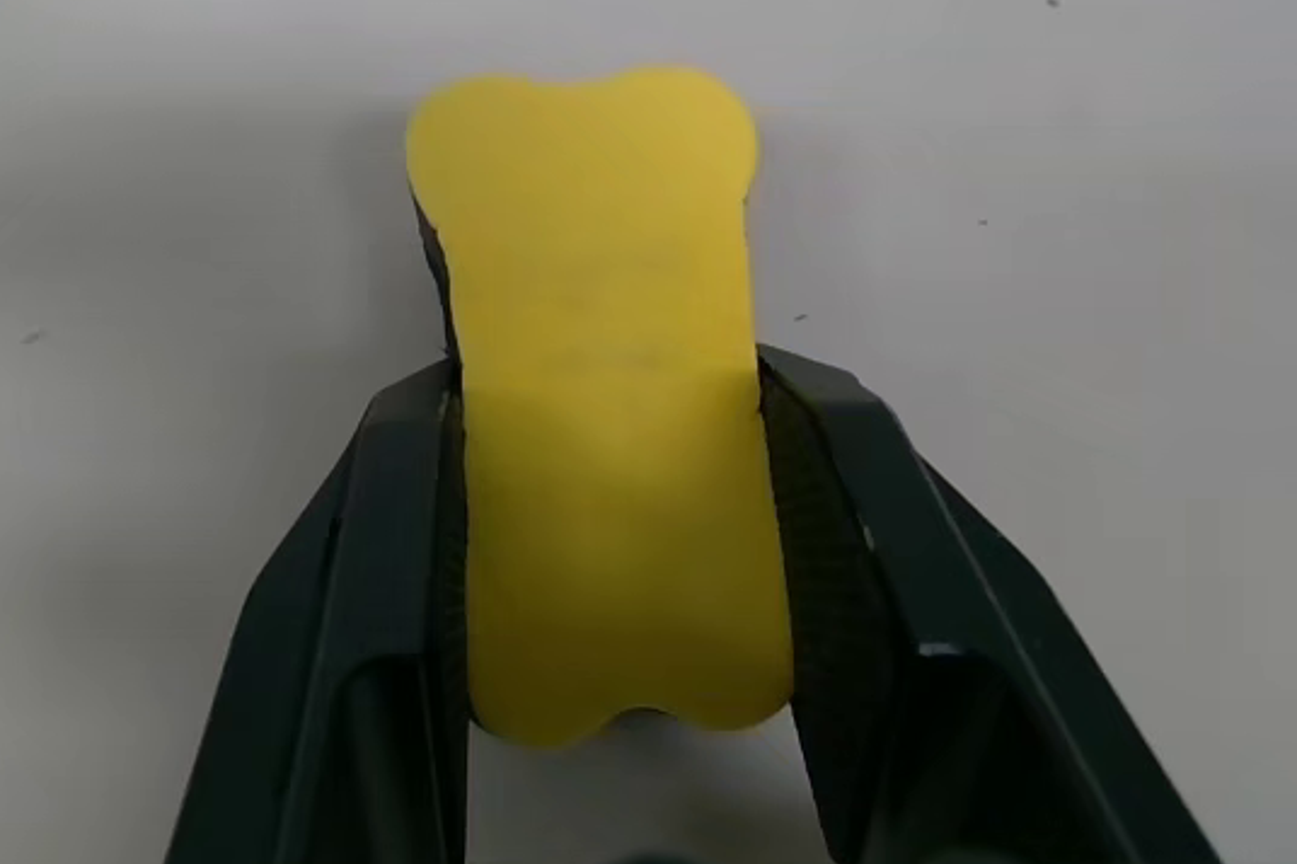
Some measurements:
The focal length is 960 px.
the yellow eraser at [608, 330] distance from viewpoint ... 3.5 in
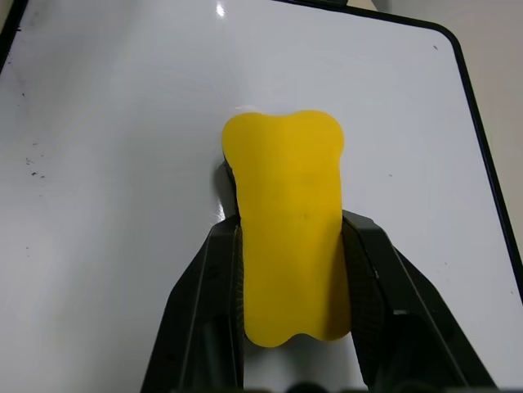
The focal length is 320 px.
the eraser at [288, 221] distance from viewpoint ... 3.5 in
